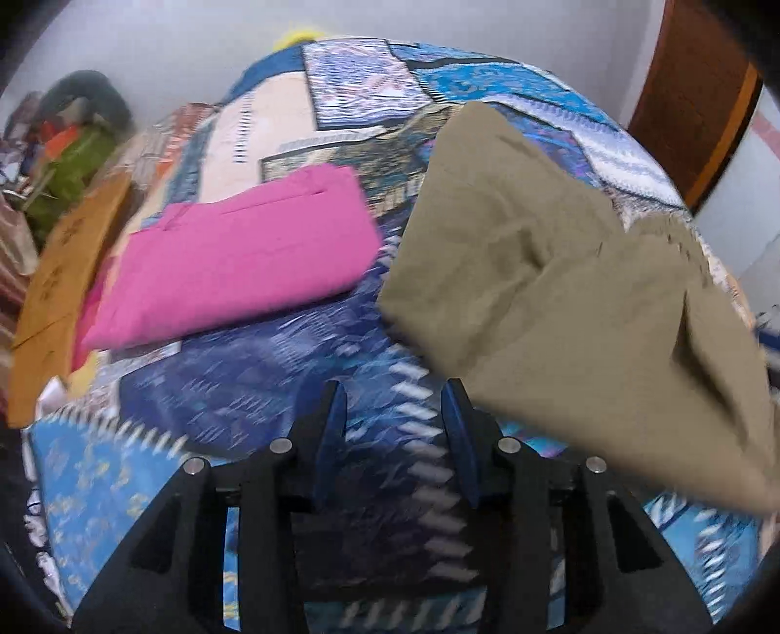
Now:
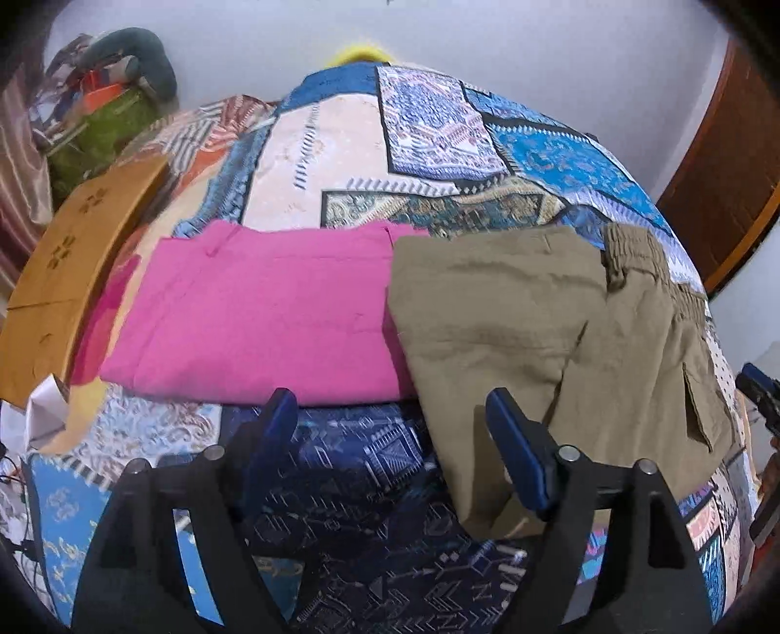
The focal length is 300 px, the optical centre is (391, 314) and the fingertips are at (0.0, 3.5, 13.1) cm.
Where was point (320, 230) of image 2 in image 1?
[256, 187]
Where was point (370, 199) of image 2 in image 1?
[302, 156]
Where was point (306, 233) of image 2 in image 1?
[245, 193]
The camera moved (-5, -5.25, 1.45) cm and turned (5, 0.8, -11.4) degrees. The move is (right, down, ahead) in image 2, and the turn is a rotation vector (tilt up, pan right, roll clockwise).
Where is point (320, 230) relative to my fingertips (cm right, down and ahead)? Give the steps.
Same point in image 1: (256, 187)
Lens distortion: too large to triangulate
Estimated depth: about 24.9 cm
Right of the camera: about -6.2 cm
Down from the camera: about -7.3 cm
Offset = (right, down, depth) - fingertips = (-6.2, -7.3, 24.9) - (0.0, 3.5, 13.1) = (-6.2, -10.8, 11.8) cm
Between the fingers? no
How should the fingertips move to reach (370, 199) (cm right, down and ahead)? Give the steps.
Same point in image 1: (302, 156)
Lens distortion: too large to triangulate
Estimated depth: about 31.1 cm
Right of the camera: about -2.3 cm
Down from the camera: about -12.5 cm
Offset = (right, down, depth) - fingertips = (-2.3, -12.5, 31.1) - (0.0, 3.5, 13.1) = (-2.3, -16.0, 18.0) cm
Between the fingers? no
